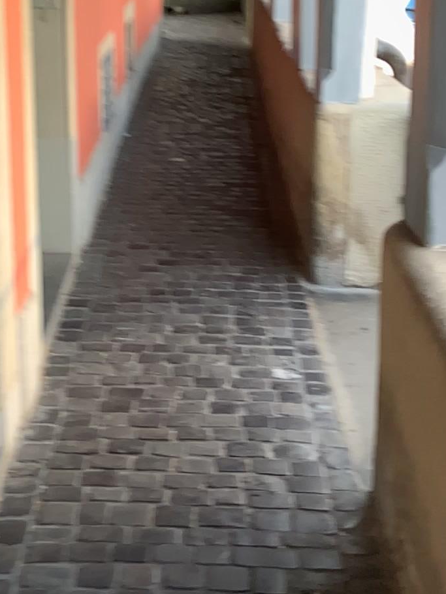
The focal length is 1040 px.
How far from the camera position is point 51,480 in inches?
110

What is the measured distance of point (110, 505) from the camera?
2.70 m

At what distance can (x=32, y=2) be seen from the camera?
392 cm

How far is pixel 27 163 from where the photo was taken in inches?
148

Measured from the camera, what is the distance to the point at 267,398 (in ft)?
10.9

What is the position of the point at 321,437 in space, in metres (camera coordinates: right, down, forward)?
(0.28, 0.40, 3.10)

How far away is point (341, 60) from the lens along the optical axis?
3927 mm

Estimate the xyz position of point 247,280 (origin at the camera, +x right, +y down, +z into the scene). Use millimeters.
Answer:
(102, -70, 4339)

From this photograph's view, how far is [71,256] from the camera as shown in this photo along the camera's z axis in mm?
4459

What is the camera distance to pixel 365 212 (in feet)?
13.6

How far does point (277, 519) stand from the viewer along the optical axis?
2.68 m
